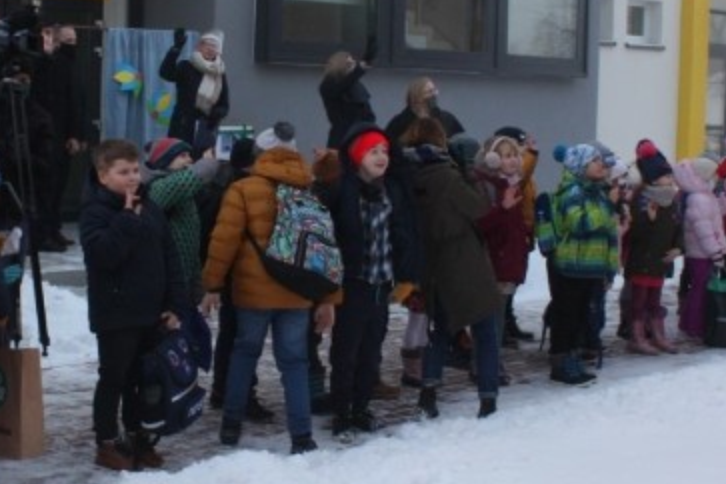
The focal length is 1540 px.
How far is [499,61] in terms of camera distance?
16.4m

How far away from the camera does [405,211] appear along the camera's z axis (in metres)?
8.08

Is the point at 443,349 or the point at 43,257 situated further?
the point at 43,257

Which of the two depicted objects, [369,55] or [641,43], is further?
[641,43]

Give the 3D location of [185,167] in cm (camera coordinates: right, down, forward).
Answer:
(-86, -36, 746)

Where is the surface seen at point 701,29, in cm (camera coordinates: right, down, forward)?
(460, -292, 2147)

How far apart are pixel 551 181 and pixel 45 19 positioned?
6.20 metres

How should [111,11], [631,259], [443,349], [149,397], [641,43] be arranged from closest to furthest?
[149,397] → [443,349] → [631,259] → [111,11] → [641,43]

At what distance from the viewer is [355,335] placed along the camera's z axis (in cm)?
792

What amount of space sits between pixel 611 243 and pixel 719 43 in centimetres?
1380

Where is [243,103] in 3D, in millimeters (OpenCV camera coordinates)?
(-1066, -1237, 13678)

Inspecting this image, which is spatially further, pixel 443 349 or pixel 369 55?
pixel 369 55

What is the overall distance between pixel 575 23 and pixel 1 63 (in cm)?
1018

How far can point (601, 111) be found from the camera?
19889 mm

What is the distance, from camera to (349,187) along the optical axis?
7796mm

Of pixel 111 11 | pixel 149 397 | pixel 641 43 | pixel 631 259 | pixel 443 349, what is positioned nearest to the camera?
pixel 149 397

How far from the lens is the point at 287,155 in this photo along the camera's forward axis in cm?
738

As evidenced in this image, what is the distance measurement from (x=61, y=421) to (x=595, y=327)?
148 inches

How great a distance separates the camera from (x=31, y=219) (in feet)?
26.6

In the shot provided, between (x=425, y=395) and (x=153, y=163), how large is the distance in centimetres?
205

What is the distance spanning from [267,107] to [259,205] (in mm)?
6663

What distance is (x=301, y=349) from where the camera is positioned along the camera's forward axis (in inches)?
292

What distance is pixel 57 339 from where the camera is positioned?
32.2 feet
